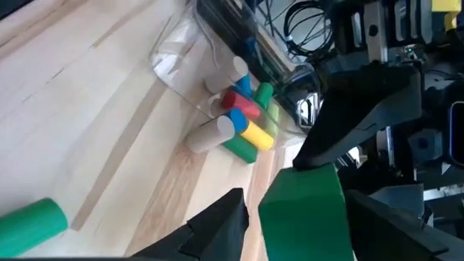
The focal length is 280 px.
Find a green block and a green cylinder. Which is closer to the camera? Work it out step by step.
Green block: pixel (302, 208), depth ≈ 9.6 cm
Green cylinder: pixel (32, 224), depth ≈ 18.7 cm
Comparison: 9.6 < 18.7
Closer: green block
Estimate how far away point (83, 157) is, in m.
0.251
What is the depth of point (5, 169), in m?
0.205
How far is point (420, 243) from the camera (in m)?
0.064
